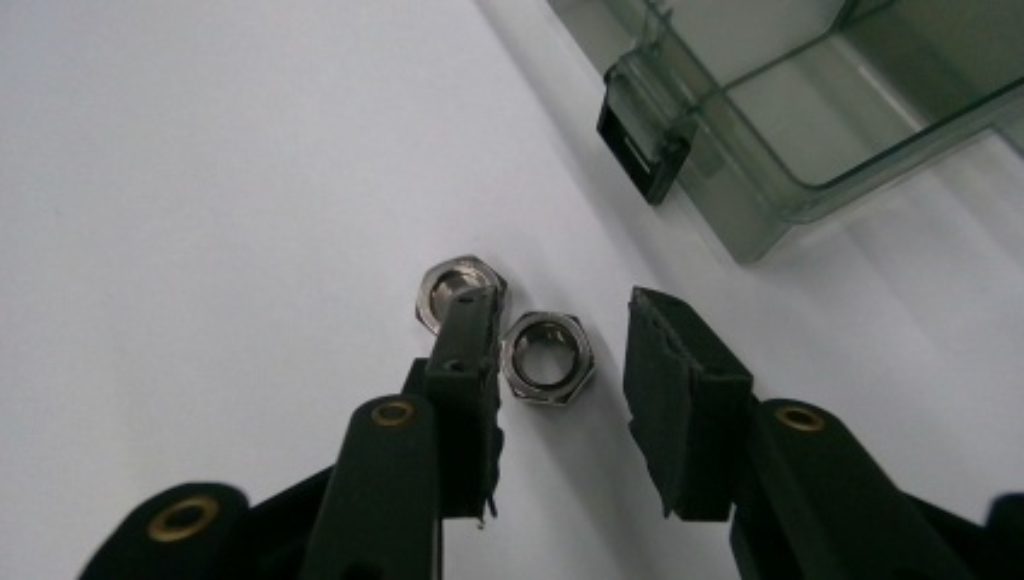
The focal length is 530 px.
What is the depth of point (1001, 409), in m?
0.115
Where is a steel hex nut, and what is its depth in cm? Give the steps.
Location: (460, 274)
Edge pixels: (417, 307), (497, 273)
Size in pixels = √((497 − 417)² + (307 − 273)²) = 87 px
Real size ≈ 2.1 cm
Distance from the camera = focal length × real size / size in pixels = 530 × 2.1 / 87 = 12.8 cm
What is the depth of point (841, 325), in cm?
12.5
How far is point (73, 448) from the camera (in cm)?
14.0
